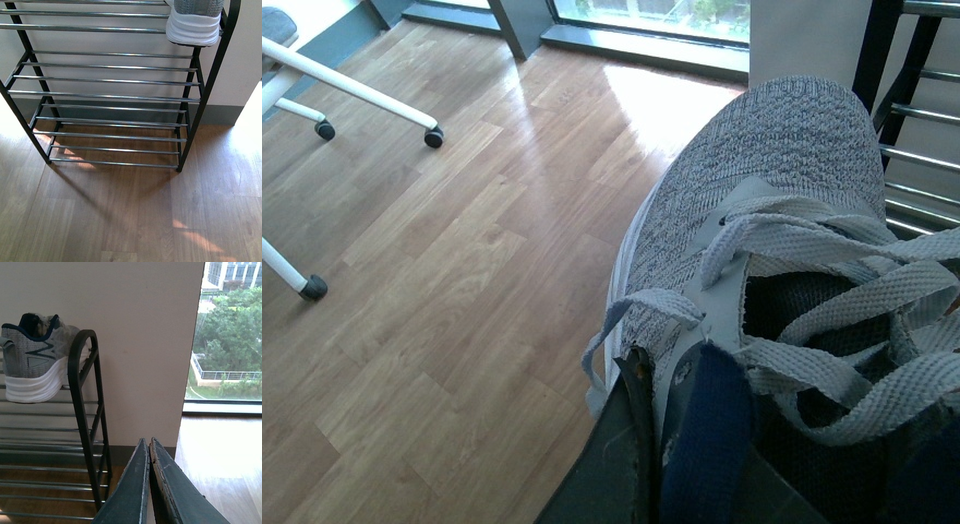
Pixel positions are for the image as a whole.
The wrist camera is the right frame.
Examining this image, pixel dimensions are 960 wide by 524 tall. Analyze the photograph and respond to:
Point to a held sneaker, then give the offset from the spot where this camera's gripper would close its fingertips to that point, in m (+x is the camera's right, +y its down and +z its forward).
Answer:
(775, 153), offset (0.047, -0.060, 0.046)

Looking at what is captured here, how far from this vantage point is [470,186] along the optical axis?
1.141m

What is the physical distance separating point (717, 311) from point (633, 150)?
98.5cm

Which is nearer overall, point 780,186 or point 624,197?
point 780,186

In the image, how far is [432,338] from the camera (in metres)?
0.912

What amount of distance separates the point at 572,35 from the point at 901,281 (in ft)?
4.808

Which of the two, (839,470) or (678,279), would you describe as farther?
(678,279)

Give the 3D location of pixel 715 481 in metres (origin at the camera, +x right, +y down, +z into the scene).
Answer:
(0.015, 0.030, 0.061)

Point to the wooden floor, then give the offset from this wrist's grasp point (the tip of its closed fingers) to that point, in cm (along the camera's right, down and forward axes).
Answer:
(460, 274), offset (-35.1, -0.8, 88.5)

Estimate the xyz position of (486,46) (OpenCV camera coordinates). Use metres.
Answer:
(-0.443, -0.797, 1.553)

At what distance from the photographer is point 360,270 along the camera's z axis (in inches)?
42.72

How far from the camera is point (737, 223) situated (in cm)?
9.6

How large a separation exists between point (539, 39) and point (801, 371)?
1.570 metres

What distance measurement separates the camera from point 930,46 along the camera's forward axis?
42.6 cm

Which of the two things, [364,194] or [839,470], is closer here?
[839,470]

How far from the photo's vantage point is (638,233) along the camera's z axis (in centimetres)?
15.8

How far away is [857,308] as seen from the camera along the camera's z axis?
0.305ft

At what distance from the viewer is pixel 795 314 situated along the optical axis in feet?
0.336

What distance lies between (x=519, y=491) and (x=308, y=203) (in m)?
1.127
